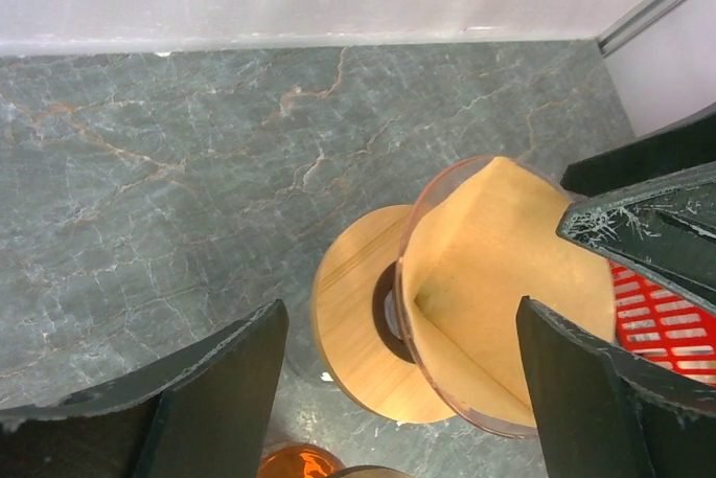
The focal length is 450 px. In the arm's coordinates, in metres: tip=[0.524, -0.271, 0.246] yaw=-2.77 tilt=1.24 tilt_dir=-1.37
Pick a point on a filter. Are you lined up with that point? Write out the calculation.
Filter: pixel (502, 272)
Where the gripper would land if lowered straight down: (326, 339)
Gap right in the picture ~ 0.070 m
Gap up in the picture ~ 0.030 m
Picture right, in the arm's axes = (cos(yaw), sin(yaw)) = (cos(-2.77), sin(-2.77)) = (-0.932, -0.363)
Picture up, in the arm's axes = (-sin(yaw), cos(yaw)) = (0.363, -0.932)
Move = gap right * picture right + gap up * picture up = 0.070 * (-0.932, -0.363) + 0.030 * (0.363, -0.932) = (-0.054, -0.053) m
Target = tip + move = (0.524, -0.271) + (-0.054, -0.053) = (0.470, -0.324) m
Length of the move = sqrt((-0.054)**2 + (-0.053)**2) = 0.076 m
Lined up (within 0.02 m)? 0.076 >= 0.02, so no
